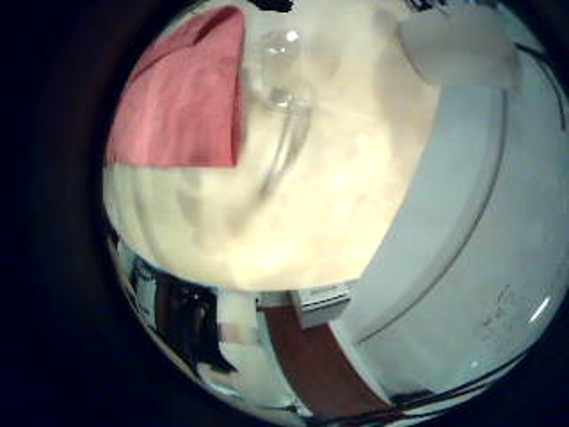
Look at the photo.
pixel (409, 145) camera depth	24.7 cm
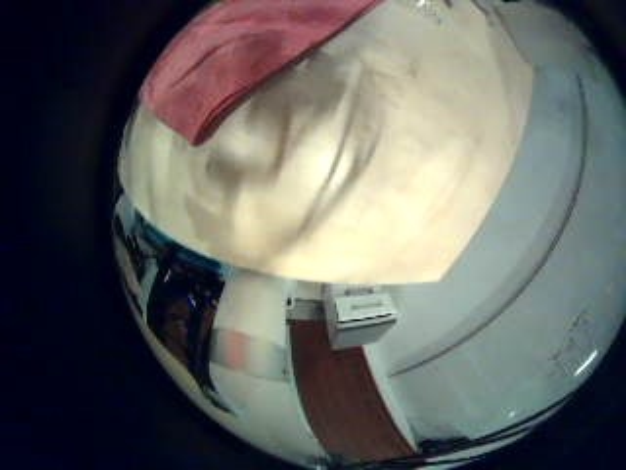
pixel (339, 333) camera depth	67.7 cm
